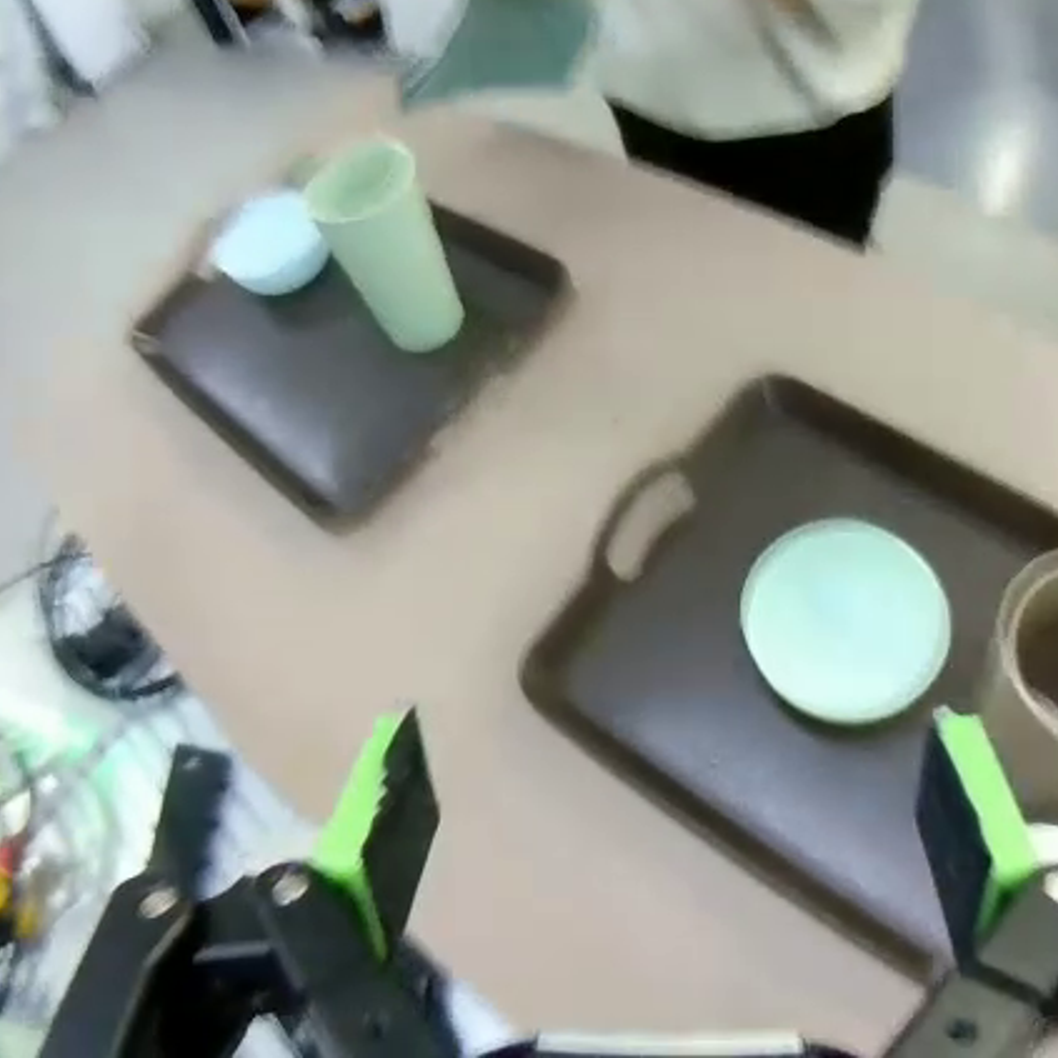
object width the mint green bowl = 11.1 cm
the pale green cup at (x=366, y=201) width across = 7.4 cm
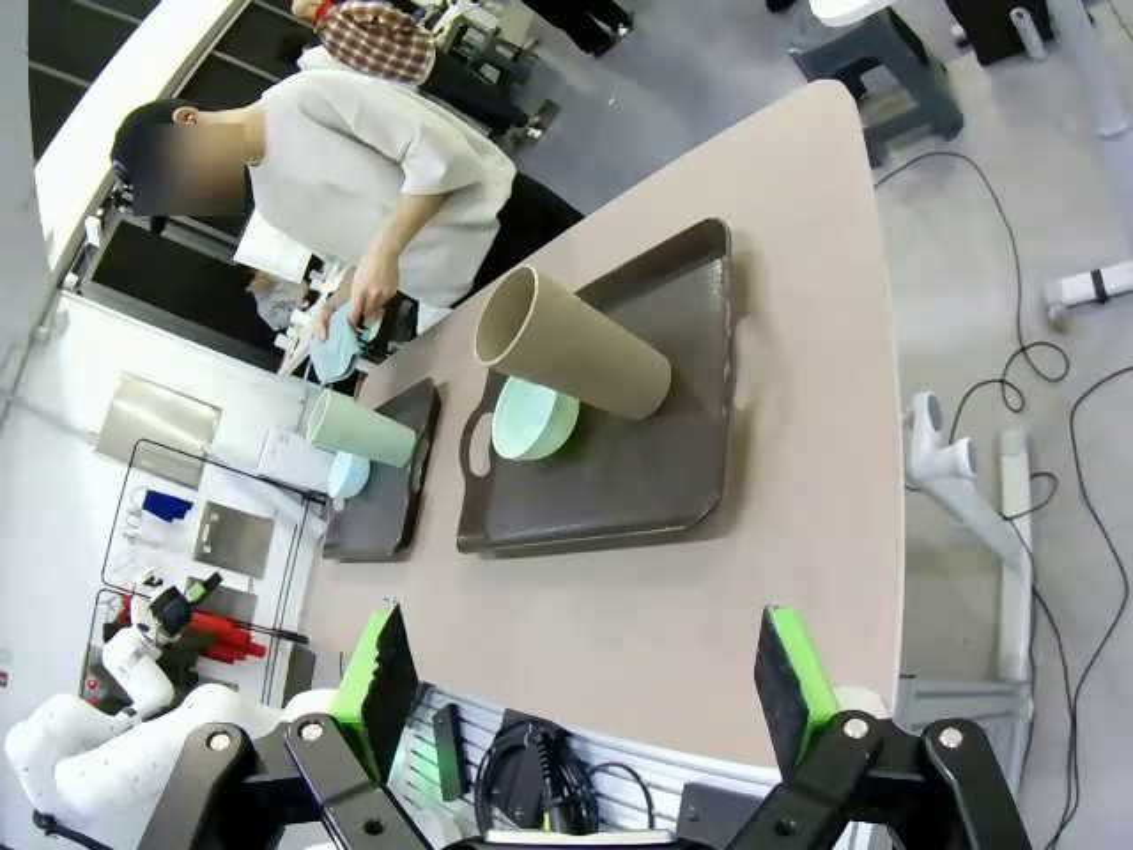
object width the tan-brown cup = 6.9 cm
